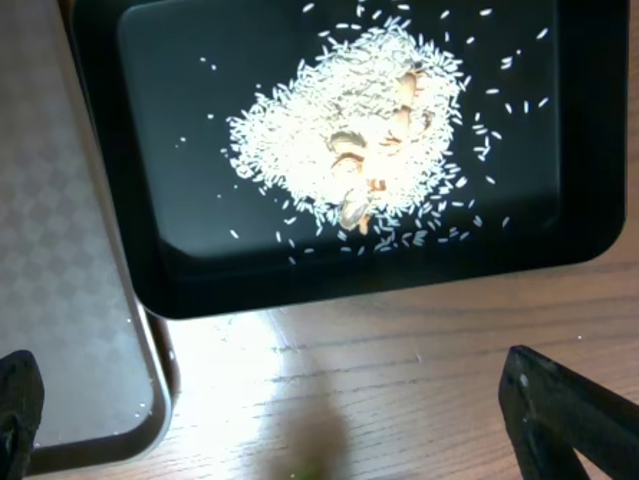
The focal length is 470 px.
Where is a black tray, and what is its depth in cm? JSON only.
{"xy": [524, 236], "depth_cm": 29.2}
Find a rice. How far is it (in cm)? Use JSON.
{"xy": [359, 135], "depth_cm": 27.2}
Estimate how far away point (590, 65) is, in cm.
25.2
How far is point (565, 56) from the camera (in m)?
0.265
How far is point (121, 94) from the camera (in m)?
0.272
